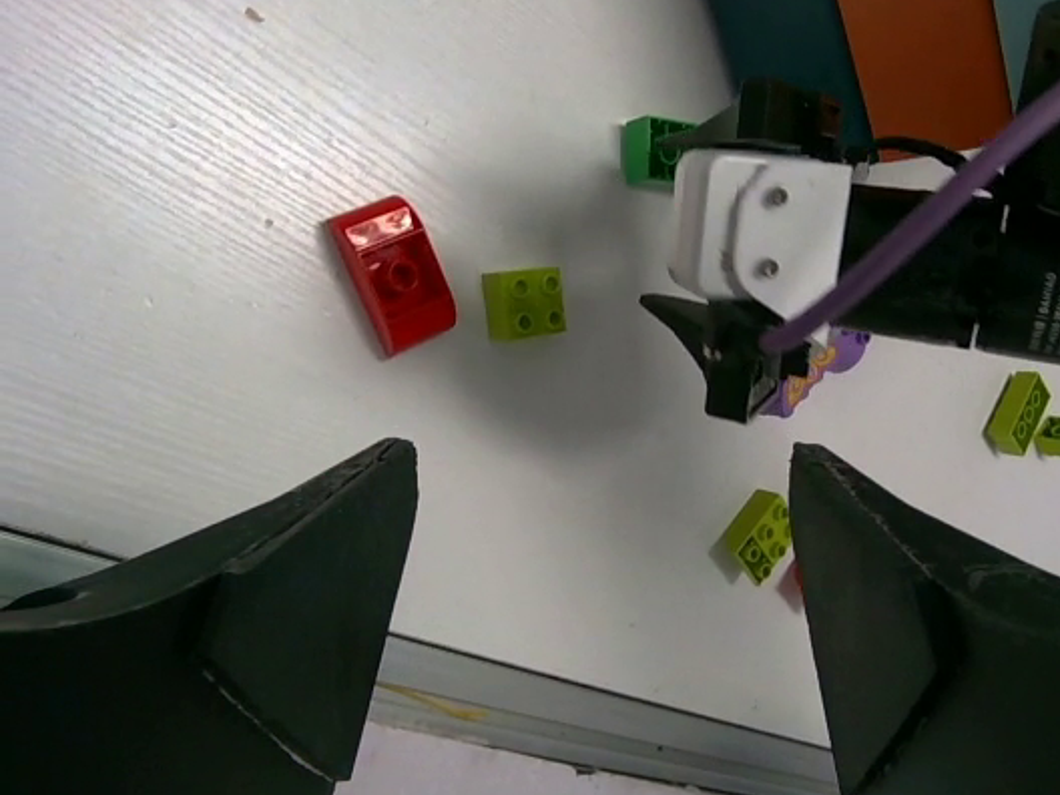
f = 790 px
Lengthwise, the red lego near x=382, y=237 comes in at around 60 millimeters.
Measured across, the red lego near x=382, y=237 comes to 36 millimeters.
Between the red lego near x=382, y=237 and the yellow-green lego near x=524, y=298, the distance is 69 millimeters.
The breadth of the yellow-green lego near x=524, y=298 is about 36 millimeters.
